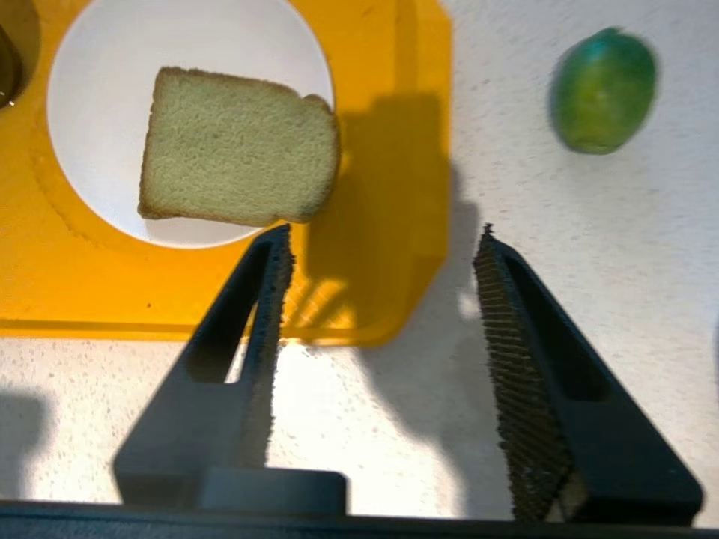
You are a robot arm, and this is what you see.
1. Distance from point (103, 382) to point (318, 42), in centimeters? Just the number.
29.7
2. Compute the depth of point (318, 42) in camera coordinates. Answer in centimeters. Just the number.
34.4
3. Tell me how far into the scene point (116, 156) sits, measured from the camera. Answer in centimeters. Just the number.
33.8
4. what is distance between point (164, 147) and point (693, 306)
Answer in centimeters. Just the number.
42.1
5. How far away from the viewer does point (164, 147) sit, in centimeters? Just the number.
32.8
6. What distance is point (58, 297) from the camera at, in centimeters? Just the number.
34.7
